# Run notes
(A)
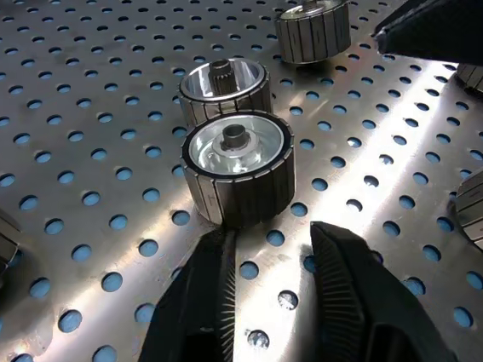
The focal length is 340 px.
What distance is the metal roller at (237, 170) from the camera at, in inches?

approximately 4.1 inches

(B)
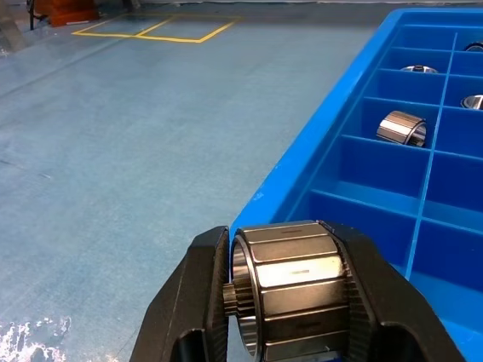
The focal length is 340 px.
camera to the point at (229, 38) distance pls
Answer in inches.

approximately 21.2 inches

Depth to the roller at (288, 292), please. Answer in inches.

approximately 2.8 inches

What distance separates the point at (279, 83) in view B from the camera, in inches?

approximately 14.9 inches

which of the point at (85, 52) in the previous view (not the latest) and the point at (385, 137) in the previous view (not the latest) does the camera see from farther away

the point at (85, 52) in the previous view (not the latest)

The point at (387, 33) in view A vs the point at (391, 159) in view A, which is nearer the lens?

the point at (387, 33) in view A

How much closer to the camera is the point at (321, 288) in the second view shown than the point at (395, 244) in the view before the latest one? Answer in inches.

2.0 inches

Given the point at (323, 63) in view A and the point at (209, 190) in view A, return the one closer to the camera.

the point at (209, 190) in view A

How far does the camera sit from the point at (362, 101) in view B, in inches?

approximately 9.3 inches

